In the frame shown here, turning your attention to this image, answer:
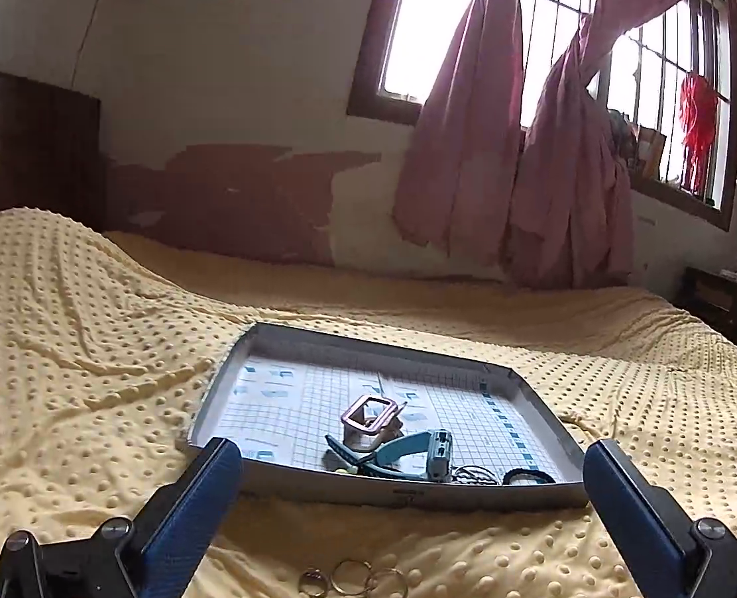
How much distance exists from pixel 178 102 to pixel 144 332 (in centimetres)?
102.2

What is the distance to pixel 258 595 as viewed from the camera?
197 mm

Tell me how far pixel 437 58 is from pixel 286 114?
54.2 cm

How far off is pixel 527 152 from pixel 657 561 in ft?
4.453

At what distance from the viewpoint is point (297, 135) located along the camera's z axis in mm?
1203

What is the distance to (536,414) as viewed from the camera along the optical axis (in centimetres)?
43.9

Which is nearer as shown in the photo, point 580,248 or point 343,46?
point 343,46

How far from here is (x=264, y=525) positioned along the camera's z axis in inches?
9.88

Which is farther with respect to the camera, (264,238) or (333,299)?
(264,238)

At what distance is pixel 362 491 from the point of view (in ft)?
0.883

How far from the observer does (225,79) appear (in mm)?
1129

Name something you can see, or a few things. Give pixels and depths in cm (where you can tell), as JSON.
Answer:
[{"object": "grey tray", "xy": [394, 494], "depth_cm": 27.1}, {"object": "blue watch", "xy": [420, 451]}, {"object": "black hair tie", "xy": [527, 477]}]

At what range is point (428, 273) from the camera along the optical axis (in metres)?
1.319

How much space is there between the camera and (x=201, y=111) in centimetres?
115.0

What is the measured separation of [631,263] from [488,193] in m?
0.625

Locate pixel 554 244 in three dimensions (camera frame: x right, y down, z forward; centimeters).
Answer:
(62.4, -19.2, 127.5)

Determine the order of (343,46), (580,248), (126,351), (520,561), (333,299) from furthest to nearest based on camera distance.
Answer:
(580,248)
(343,46)
(333,299)
(126,351)
(520,561)

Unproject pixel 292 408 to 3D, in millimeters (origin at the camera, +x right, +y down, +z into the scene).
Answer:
(-74, 104, 379)
